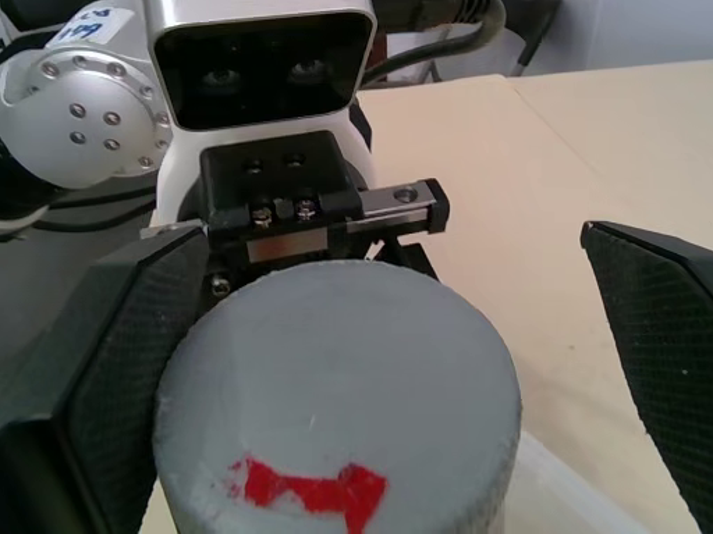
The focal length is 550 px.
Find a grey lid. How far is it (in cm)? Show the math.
Position in the image: (339, 363)
Edge pixels: (159, 397), (518, 397)
Size in pixels = 518 - 159 = 359 px
Real size: about 4.8 cm
Depth = focal length * real size / size in pixels = 550 * 4.8 / 359 = 7.4 cm
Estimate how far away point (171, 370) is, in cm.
7.5
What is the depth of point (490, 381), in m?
0.075
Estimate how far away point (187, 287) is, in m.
0.086
